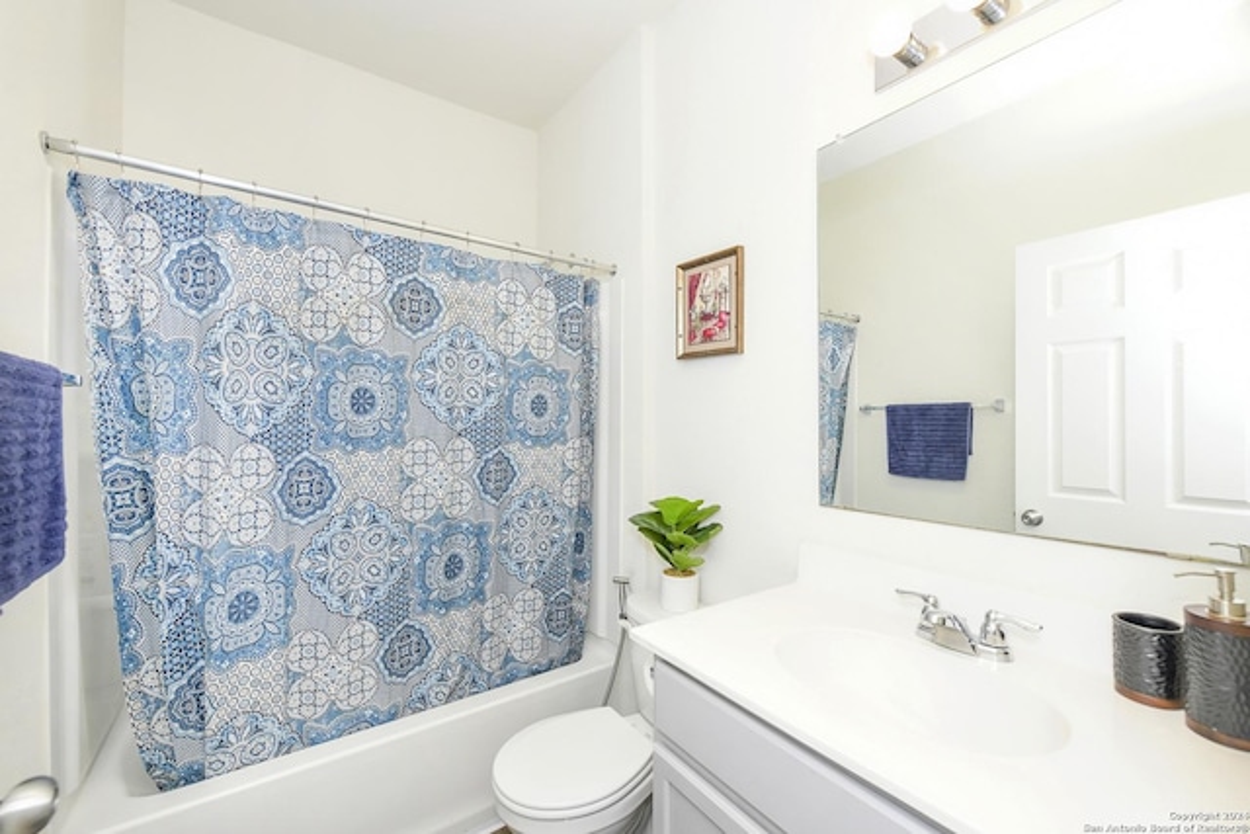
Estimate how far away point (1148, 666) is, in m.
0.71
